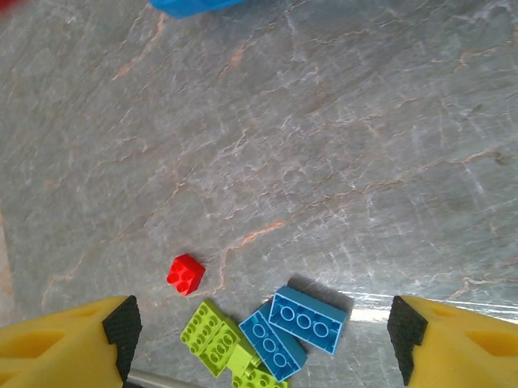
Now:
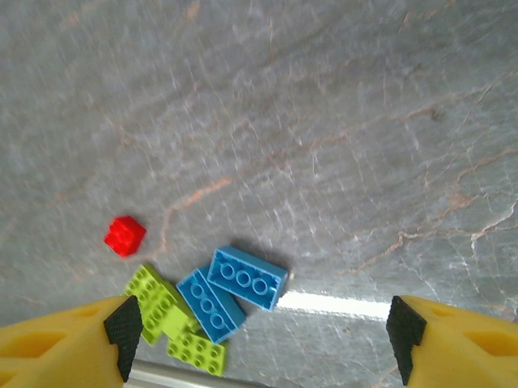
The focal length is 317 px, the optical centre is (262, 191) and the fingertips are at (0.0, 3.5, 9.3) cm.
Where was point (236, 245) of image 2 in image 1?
[293, 285]
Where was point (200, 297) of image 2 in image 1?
[262, 336]
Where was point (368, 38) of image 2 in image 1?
[421, 79]
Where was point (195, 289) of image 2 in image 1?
[257, 329]
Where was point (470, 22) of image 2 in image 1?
out of view
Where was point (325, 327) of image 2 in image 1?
[389, 369]
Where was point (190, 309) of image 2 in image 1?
[253, 348]
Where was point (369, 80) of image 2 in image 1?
[424, 122]
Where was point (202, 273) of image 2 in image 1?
[263, 315]
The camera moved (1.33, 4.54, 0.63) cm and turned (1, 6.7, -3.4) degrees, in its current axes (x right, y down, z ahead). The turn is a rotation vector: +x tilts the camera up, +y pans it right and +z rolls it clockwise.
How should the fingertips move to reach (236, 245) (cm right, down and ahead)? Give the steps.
Same point in image 1: (293, 285)
Lens distortion: small
Corrected for the turn = (293, 285) rotated by (-1, -6.7, 3.4) degrees = (250, 291)
Shift in y = 291 - 245 = 46 px
Pixels from centre = 291 - 191 = 100 px
Depth = (focal length × move down - pixels from centre × move ahead) / shift = (317 × 4.54 - 100 × 0.63) / 46 = (1439.18 - 63) / 46 = 1376.18 / 46 = 29.9 cm
Right of the camera = (x - centre x) × depth / focal length = (236 - 262) × 29.9 / 317 = -2.5 cm
Down from the camera = (y - centre y) × depth / focal length = (245 - 191) × 29.9 / 317 = 5.1 cm
From the fingertips = (right, down, depth) - fingertips = (-2.5, 5.1, 29.9) - (0.0, 3.5, 9.3) = (-2.5, 1.6, 20.6) cm
If I closed now, would that point be between the fingertips? no
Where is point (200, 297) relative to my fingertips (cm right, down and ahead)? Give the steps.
Same point in image 1: (262, 336)
Lens distortion: small
Corrected for the turn = (262, 336) rotated by (-1, -6.7, 3.4) degrees = (216, 343)
Shift in y = 343 - 297 = 46 px
Pixels from centre = 343 - 191 = 152 px
Depth = (focal length × move down - pixels from centre × move ahead) / shift = (317 × 4.54 - 152 × 0.63) / 46 = (1439.18 - 95.76) / 46 = 1343.42 / 46 = 29.2 cm
Right of the camera = (x - centre x) × depth / focal length = (200 - 262) × 29.2 / 317 = -5.7 cm
Down from the camera = (y - centre y) × depth / focal length = (297 - 191) × 29.2 / 317 = 9.8 cm
From the fingertips = (right, down, depth) - fingertips = (-5.7, 9.8, 29.2) - (0.0, 3.5, 9.3) = (-5.7, 6.3, 19.9) cm
If I closed now, would that point be between the fingertips? no
